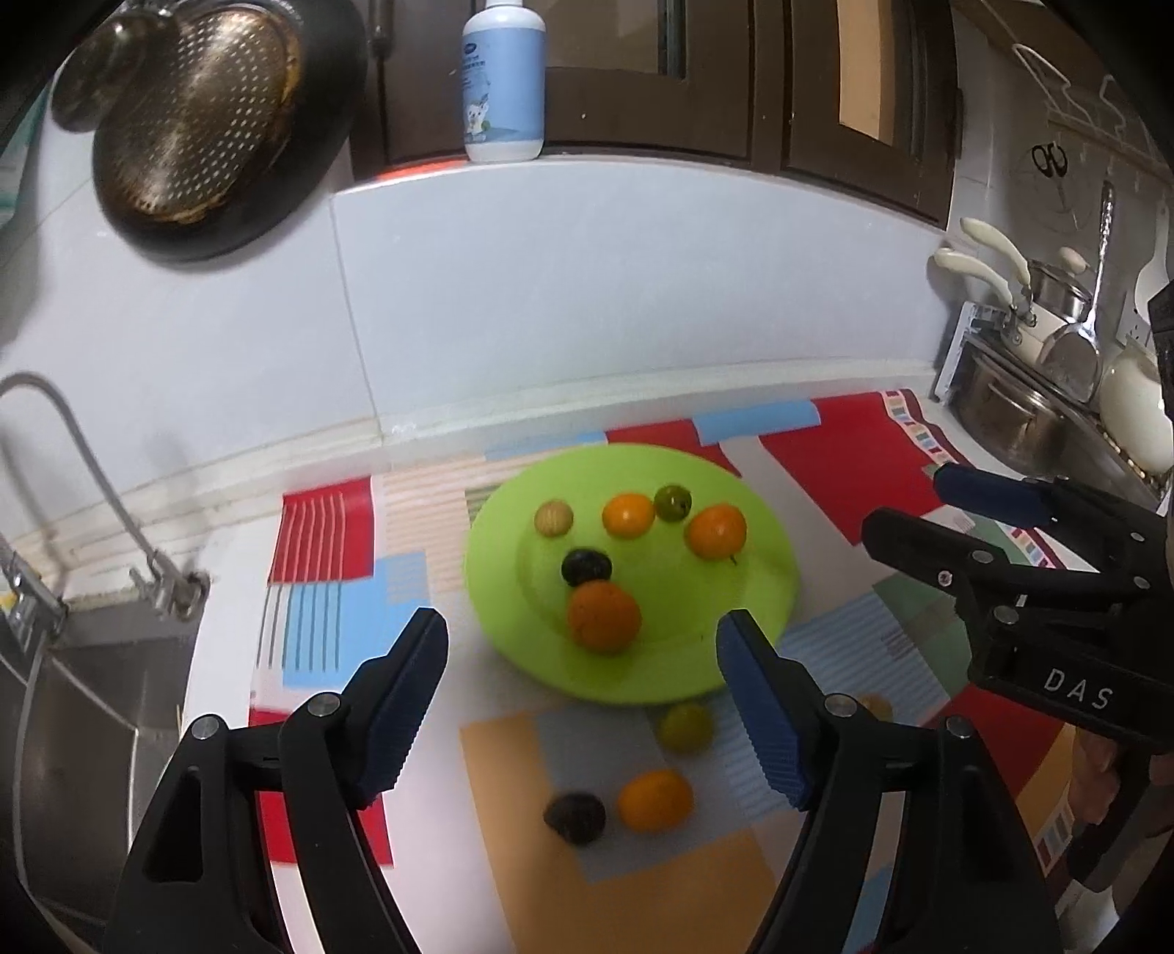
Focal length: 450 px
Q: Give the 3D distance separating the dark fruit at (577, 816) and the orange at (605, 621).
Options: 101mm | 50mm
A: 101mm
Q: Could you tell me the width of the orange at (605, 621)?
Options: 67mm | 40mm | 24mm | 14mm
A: 40mm
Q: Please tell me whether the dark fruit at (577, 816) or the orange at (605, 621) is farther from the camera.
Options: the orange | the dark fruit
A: the orange
